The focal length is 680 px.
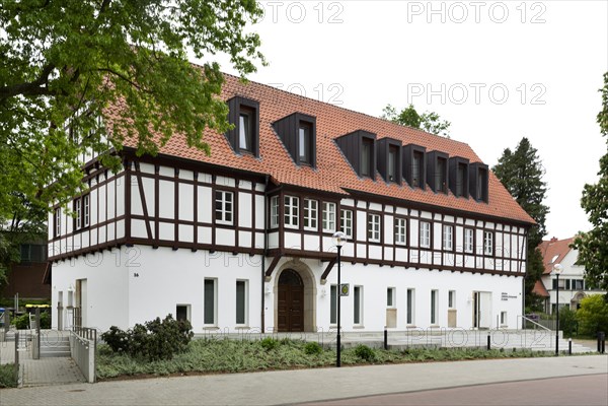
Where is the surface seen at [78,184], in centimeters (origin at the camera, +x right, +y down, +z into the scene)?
(-633, -53, 1895)

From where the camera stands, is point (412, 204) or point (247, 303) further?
point (412, 204)

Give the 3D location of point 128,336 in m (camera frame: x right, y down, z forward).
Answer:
(-4.57, 3.46, 17.55)

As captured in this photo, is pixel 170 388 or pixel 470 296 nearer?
pixel 170 388

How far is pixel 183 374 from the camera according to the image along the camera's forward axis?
16.5 meters

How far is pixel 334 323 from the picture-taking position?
27938 mm

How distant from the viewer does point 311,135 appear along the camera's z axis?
93.3 feet

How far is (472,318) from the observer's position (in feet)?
112

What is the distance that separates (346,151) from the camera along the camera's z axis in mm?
30828

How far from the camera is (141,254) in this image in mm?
22109

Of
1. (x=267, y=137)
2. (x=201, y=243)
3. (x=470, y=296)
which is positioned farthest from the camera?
(x=470, y=296)

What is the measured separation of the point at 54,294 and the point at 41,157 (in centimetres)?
1179

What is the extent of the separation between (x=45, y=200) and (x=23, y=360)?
15.2 feet

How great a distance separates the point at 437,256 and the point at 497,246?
5171mm

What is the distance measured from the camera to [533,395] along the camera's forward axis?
1444 cm

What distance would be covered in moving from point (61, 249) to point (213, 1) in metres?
16.2

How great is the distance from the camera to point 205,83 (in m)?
15.2

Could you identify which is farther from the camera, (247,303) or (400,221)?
(400,221)

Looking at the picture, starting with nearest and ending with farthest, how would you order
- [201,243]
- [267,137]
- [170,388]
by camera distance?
1. [170,388]
2. [201,243]
3. [267,137]

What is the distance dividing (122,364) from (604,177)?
2797cm

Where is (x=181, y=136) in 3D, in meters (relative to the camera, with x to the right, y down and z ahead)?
(-4.36, -2.37, 24.11)

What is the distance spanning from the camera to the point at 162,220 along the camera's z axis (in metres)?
22.6

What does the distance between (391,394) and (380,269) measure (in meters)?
15.8
